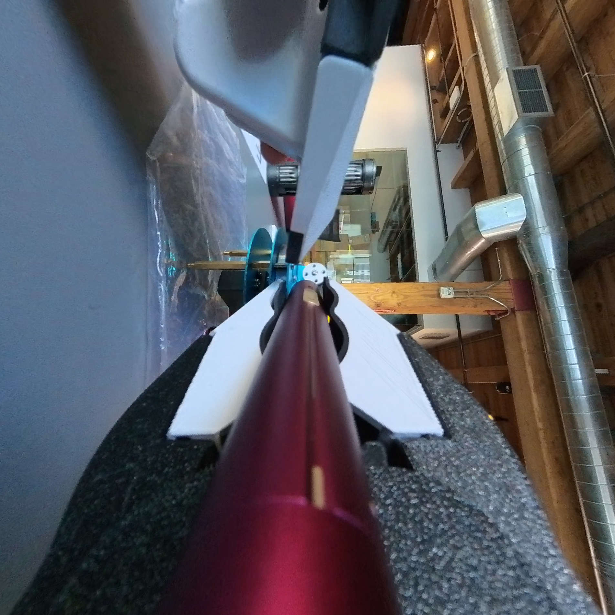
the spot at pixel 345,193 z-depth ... 0.45 metres.
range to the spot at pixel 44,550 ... 0.09 metres.
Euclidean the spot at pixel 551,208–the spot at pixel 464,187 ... 2.76 metres.
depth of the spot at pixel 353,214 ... 4.90 metres.
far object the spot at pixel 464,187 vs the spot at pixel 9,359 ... The spot at pixel 464,187.
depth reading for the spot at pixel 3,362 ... 0.08 metres.
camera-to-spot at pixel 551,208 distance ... 2.38 metres.
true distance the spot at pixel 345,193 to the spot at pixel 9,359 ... 0.46 metres.
